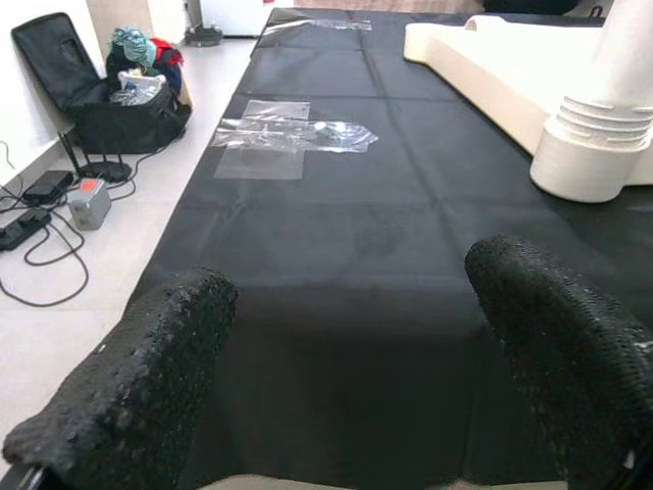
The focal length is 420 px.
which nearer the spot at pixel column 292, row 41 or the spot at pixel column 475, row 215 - the spot at pixel column 475, row 215
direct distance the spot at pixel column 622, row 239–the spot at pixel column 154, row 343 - 0.295 m
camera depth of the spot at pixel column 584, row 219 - 0.279 m
